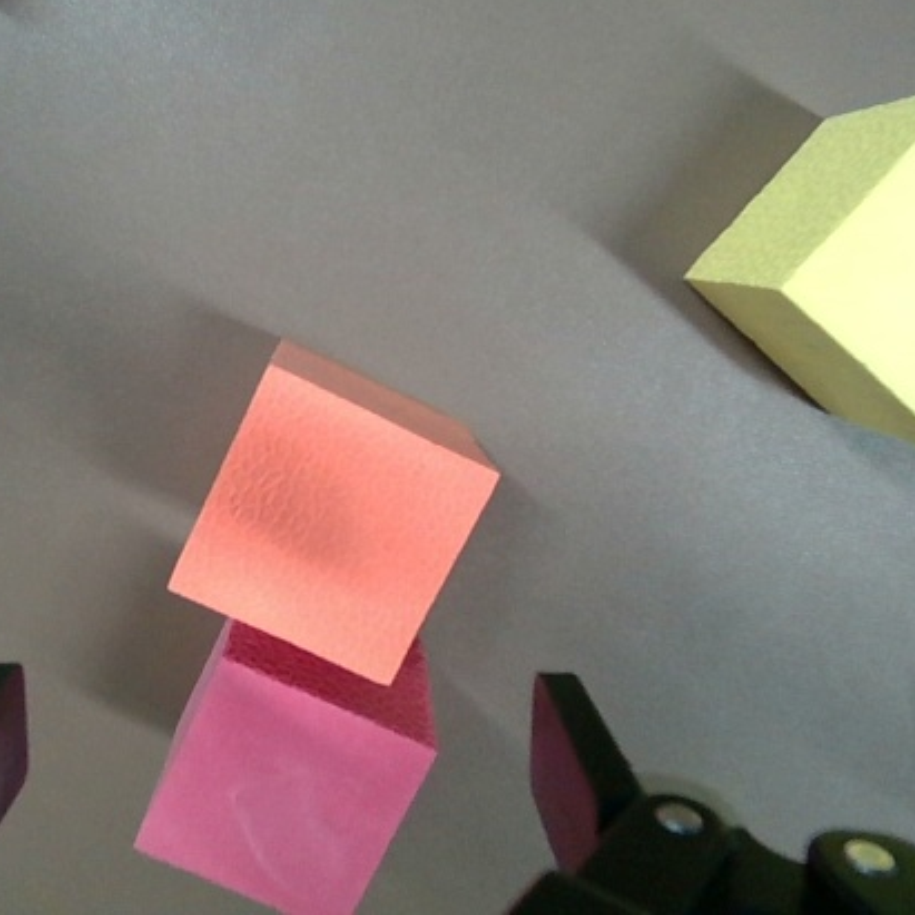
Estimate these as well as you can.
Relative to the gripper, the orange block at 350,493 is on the right.
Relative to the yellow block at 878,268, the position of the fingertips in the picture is lower.
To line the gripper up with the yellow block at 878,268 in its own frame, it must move 9 centimeters up.
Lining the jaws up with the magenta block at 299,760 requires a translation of 0 centimeters right and 4 centimeters down.
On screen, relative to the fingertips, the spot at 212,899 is lower.
